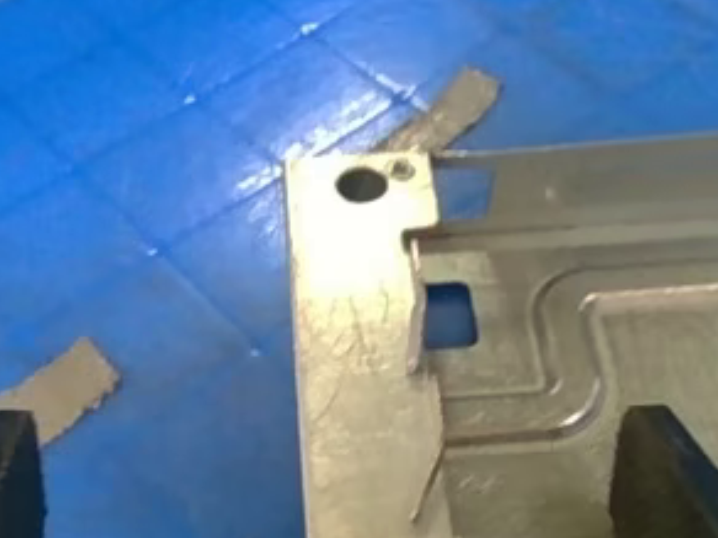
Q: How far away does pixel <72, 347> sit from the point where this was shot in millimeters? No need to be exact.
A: 250 mm
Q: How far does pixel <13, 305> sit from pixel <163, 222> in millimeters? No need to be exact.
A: 44 mm
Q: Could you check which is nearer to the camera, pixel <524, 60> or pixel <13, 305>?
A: pixel <13, 305>
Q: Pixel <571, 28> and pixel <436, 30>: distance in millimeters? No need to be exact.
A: 38 mm
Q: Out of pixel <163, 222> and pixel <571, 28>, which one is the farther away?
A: pixel <571, 28>
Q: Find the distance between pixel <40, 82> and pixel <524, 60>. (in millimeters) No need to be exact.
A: 138 mm
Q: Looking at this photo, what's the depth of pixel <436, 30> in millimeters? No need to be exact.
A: 319 mm
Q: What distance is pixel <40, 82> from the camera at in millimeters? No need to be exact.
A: 312 mm
